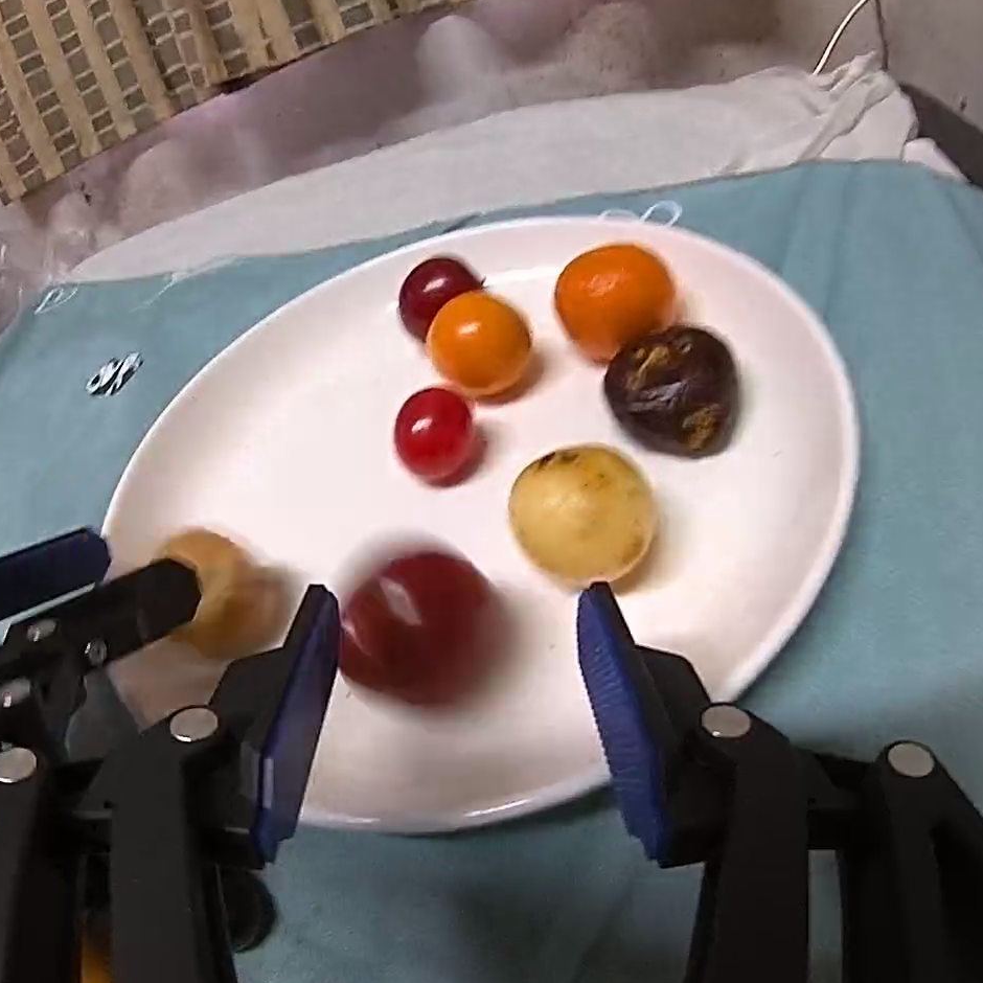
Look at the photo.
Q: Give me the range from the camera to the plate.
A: I'd say 10.3 inches.
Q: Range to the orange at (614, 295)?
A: Maybe 8.5 inches.
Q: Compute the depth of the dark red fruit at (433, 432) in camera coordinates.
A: Approximately 8.2 inches.
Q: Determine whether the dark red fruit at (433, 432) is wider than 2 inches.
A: no
